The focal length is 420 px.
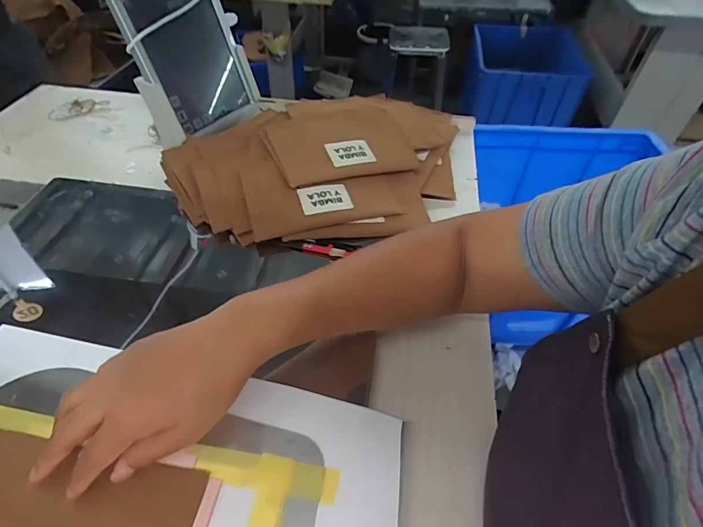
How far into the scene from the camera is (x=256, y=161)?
1.695ft

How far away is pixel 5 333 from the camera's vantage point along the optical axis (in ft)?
1.250

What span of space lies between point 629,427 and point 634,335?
0.048 metres

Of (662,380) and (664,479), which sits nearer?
(664,479)

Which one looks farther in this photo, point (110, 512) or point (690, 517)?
point (110, 512)

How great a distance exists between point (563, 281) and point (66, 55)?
6.419 ft

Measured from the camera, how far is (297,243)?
18.40 inches

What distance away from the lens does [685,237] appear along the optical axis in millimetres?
228

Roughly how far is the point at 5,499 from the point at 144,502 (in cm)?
9.9

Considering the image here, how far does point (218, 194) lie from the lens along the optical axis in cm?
49.4

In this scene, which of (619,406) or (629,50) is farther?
(629,50)

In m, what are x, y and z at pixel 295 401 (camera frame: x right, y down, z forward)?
(-0.048, 0.116, 0.349)

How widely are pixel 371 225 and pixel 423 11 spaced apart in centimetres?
252.6

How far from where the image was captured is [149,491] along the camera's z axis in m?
0.300

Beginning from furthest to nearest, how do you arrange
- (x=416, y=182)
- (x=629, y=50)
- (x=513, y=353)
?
(x=629, y=50) > (x=513, y=353) > (x=416, y=182)

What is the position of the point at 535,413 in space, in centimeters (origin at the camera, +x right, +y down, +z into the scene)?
(11.9, 9.8, 28.1)

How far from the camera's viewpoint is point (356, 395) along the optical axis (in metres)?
0.387

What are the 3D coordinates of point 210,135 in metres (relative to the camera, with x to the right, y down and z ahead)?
(-0.191, -0.174, 0.550)

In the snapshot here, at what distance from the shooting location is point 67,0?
1667 mm

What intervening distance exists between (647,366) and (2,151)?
818 millimetres

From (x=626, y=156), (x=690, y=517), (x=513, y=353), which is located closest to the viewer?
(x=690, y=517)

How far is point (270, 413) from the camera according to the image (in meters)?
0.343

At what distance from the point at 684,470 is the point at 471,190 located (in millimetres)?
436
